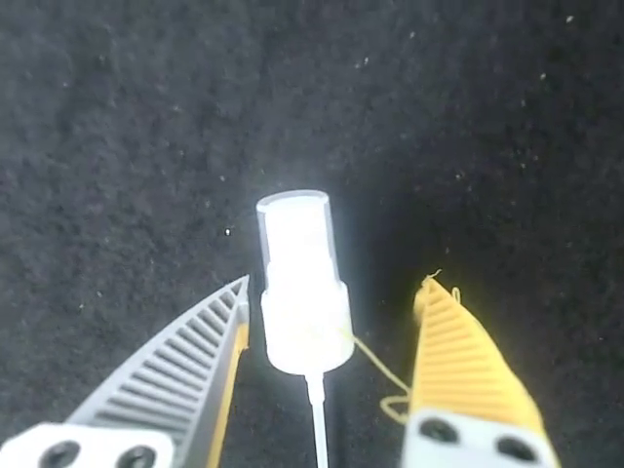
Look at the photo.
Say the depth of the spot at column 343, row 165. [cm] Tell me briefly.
Somewhere near 10.9 cm.
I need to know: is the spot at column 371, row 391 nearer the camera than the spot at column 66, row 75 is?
No.
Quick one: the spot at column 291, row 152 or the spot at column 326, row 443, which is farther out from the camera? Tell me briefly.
I'd go with the spot at column 326, row 443.
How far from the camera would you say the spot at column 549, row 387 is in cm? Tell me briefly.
About 13.1 cm from the camera.
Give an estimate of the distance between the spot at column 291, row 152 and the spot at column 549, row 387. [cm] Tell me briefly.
I get 10.2 cm.
